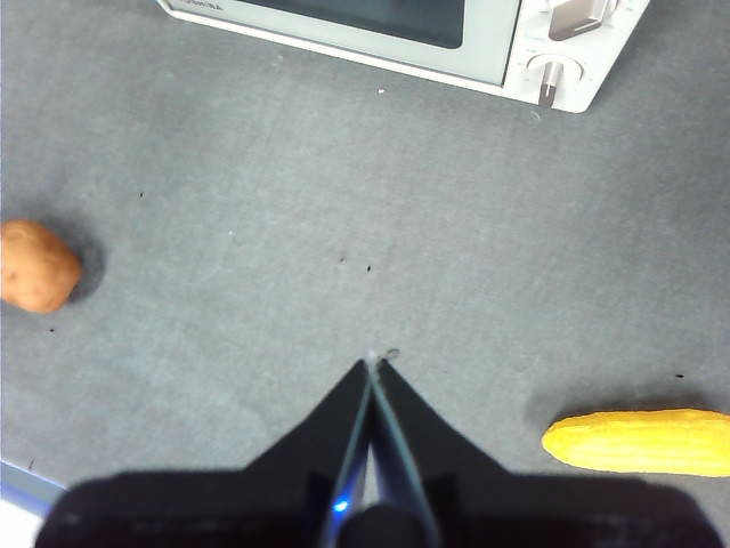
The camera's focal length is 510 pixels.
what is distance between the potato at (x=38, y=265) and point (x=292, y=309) The direct distance between the potato at (x=38, y=265) and point (x=292, y=309) works out to 20.3 cm.
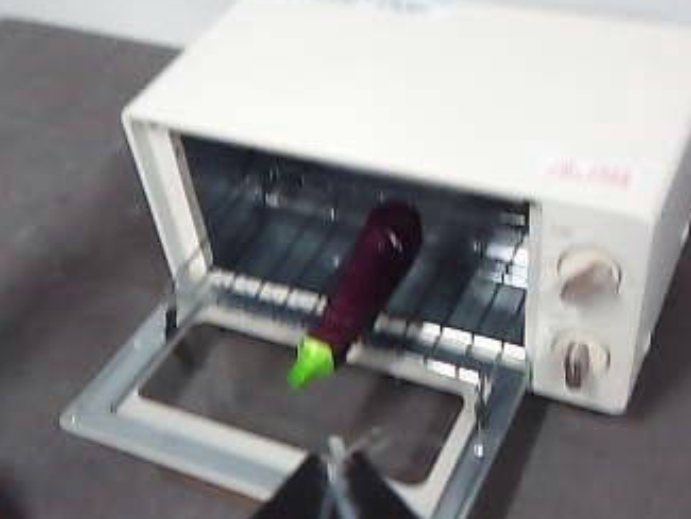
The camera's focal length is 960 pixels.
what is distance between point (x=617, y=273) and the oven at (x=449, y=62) The direct distance between point (x=617, y=273) and the oven at (x=449, y=62) works out to 19.7 cm.
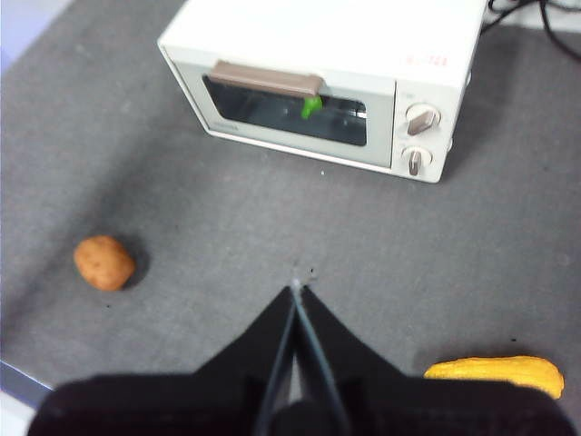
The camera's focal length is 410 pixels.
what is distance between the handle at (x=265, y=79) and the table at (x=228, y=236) The direct distance between the handle at (x=265, y=79) and the table at (x=228, y=236) works out to 23.3 cm.
